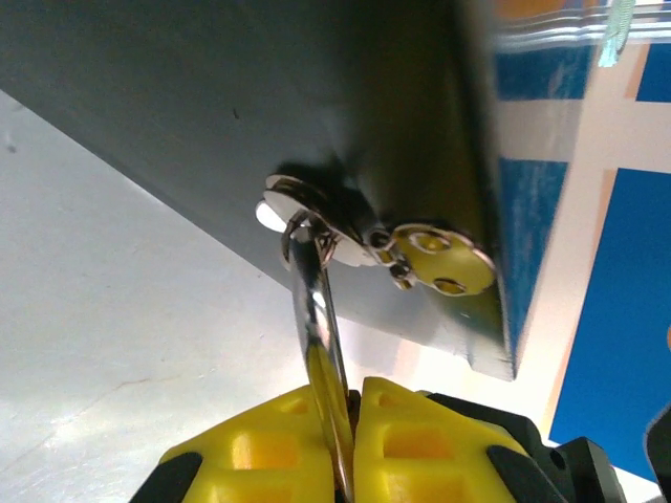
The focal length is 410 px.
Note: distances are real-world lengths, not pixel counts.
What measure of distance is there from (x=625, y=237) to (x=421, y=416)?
662 mm

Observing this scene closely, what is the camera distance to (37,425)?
0.300 ft

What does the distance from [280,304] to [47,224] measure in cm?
9.1

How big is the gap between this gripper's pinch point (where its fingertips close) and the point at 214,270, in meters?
0.059

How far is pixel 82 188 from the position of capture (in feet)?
0.290

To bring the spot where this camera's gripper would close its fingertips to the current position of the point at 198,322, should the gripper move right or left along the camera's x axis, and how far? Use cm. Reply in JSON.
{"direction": "left", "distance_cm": 4.4}

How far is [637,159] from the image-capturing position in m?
0.608

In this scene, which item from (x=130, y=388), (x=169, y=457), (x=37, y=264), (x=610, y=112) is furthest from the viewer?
(x=610, y=112)

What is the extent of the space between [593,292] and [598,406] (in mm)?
157

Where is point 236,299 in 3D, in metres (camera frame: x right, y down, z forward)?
(-0.034, 0.016, 0.139)

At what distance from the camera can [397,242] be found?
7.0 cm

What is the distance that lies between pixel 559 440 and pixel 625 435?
81 millimetres

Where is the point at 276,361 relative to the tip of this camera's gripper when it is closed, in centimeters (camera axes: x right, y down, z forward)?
(-2.6, 1.0, 7.4)

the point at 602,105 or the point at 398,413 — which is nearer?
the point at 398,413

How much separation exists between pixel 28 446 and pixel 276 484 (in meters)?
0.069

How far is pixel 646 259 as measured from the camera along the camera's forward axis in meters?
0.578

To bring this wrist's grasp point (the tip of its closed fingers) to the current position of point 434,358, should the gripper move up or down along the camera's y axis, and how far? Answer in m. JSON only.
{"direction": "down", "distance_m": 0.073}

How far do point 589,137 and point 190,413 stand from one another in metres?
0.716

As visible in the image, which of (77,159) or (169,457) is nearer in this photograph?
(169,457)

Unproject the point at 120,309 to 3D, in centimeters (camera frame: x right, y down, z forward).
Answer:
(-5.4, 1.5, 10.3)

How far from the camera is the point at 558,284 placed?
0.617 metres

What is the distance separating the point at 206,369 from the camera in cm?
13.4

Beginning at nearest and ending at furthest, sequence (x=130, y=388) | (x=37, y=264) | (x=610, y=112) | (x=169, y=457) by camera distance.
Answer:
(x=169, y=457), (x=37, y=264), (x=130, y=388), (x=610, y=112)

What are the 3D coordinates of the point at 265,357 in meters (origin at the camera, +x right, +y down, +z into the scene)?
(-0.027, 0.042, 0.161)

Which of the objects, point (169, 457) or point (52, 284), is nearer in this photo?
point (169, 457)

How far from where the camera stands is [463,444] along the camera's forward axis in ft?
0.210

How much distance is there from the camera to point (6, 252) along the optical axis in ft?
0.259
